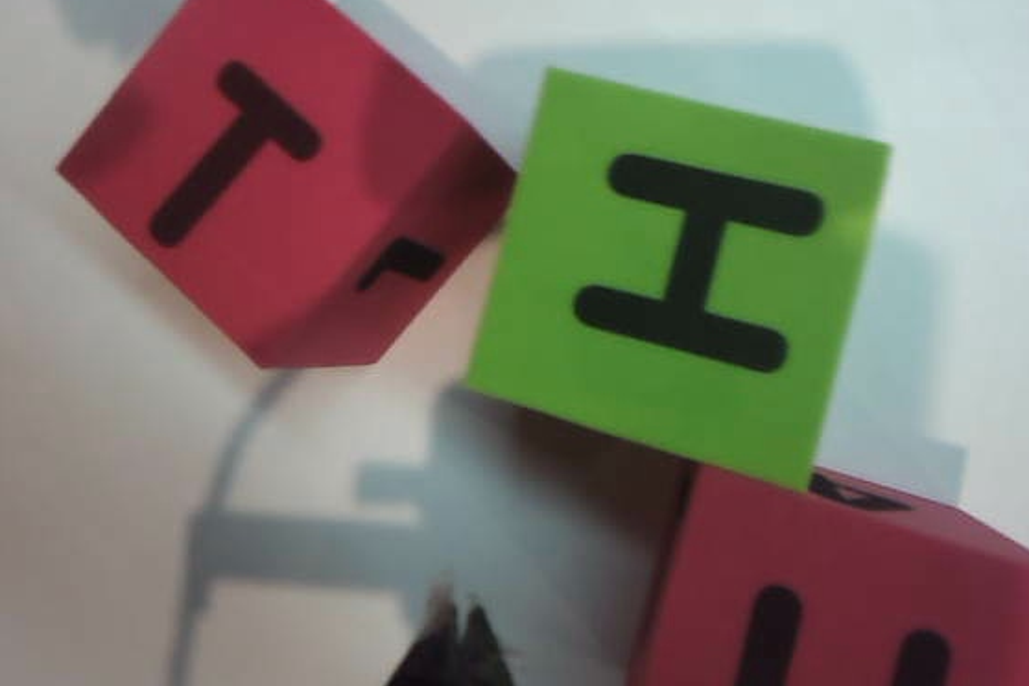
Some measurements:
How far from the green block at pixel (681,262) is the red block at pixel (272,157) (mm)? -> 65 millimeters
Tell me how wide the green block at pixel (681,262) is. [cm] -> 5.0 centimeters
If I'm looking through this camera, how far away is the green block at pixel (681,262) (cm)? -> 12.0 centimeters
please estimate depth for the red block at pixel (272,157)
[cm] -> 13.1 centimeters
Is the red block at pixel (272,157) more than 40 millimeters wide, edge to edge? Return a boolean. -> True
